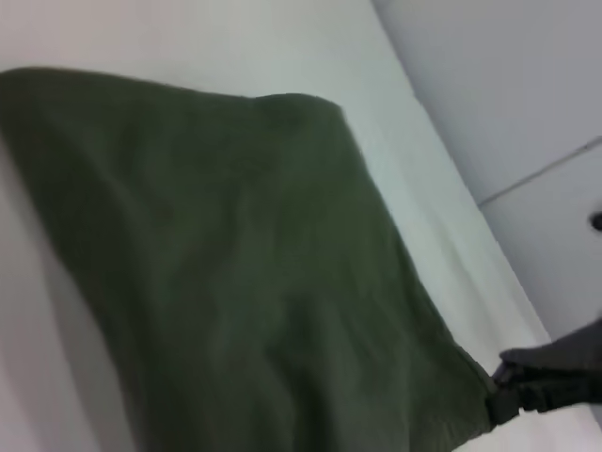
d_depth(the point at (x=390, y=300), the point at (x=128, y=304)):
0.156 m
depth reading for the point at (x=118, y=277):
0.231 m
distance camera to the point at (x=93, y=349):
0.230 m
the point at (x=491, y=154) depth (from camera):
0.878 m
